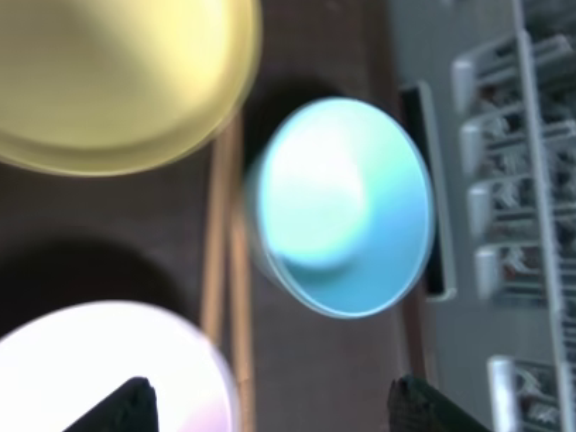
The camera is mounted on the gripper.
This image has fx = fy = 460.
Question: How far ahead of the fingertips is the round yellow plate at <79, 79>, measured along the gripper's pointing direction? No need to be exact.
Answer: To be level with the round yellow plate at <79, 79>, the gripper must still advance 0.17 m.

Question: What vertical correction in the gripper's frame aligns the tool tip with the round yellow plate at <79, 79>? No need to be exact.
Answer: The gripper's vertical error to the round yellow plate at <79, 79>, expressed in its own frame, is 0.04 m up.

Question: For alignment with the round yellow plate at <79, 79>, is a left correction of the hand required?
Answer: Yes.

